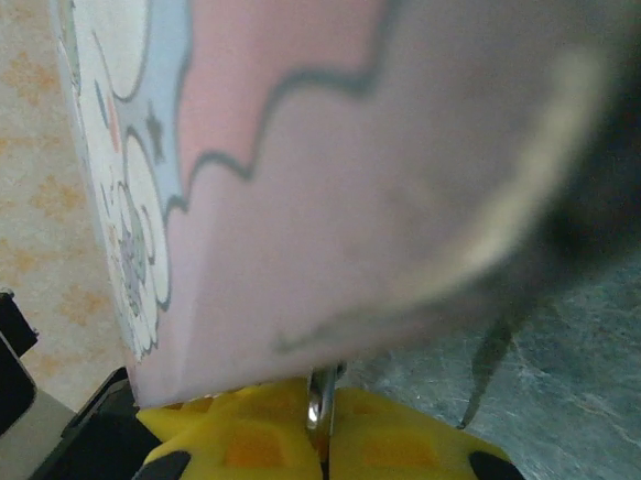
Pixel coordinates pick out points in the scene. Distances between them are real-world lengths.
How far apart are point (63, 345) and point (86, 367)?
44 mm

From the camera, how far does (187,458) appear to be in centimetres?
6.2

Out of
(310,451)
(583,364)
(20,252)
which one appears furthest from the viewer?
(20,252)

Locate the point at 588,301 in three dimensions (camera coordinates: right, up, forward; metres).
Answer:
(0.052, -0.012, 0.082)

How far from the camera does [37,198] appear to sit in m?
0.534

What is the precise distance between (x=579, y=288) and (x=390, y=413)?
0.045 metres

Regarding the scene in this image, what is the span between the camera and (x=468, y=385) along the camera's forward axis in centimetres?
11.5

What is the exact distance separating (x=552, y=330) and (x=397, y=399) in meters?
0.069

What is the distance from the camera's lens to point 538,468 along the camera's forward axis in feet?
0.328

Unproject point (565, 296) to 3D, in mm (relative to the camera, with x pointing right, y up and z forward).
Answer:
(50, -12, 86)

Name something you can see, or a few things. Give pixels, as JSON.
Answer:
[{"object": "cartoon tin", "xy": [336, 145]}]

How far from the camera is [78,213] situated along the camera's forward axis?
55.8 centimetres

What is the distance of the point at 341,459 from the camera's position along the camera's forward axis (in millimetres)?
62

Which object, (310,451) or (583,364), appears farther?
(583,364)

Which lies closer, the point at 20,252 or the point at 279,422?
the point at 279,422

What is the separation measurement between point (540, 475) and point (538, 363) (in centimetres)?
2.9

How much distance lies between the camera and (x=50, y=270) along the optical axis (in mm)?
551

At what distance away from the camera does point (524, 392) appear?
0.325 feet
